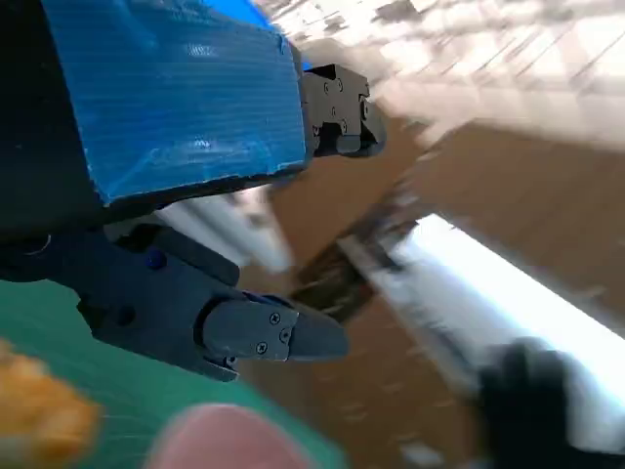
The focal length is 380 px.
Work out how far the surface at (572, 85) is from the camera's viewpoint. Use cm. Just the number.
271.7
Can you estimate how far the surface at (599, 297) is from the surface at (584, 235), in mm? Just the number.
358
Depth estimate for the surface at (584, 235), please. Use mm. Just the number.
1878
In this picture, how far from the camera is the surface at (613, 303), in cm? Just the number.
160.7
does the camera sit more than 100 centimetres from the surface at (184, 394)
no
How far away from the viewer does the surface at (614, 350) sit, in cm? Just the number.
154.4
